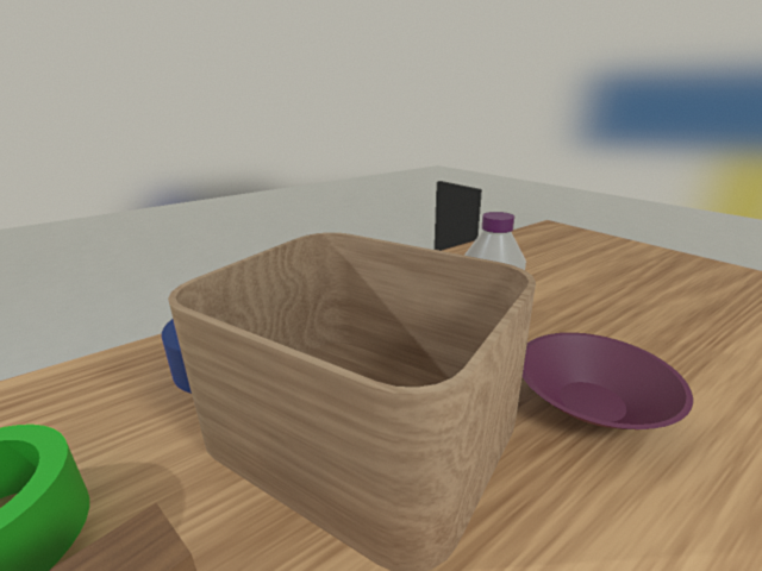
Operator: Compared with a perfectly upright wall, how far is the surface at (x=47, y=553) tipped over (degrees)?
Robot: 0°
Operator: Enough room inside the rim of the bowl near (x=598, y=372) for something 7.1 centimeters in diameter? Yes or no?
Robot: Yes
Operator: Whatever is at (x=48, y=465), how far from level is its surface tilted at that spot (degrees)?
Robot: 0°
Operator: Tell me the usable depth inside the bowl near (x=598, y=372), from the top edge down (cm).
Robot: 3.0 centimeters
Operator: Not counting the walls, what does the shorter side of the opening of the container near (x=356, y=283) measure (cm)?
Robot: 17.5 centimeters
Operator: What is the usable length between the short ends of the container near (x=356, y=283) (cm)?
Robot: 21.2 centimeters
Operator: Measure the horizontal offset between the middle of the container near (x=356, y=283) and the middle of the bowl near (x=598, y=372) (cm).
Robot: 20.4 centimeters
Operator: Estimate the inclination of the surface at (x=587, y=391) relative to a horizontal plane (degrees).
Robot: 0°
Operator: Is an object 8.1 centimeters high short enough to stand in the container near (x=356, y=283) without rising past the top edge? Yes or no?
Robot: Yes
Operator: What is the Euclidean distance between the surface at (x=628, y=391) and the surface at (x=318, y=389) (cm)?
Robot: 30.0 centimeters
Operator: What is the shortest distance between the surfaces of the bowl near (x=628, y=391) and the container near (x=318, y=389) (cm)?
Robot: 0.7 centimeters
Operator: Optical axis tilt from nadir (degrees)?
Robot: 65°
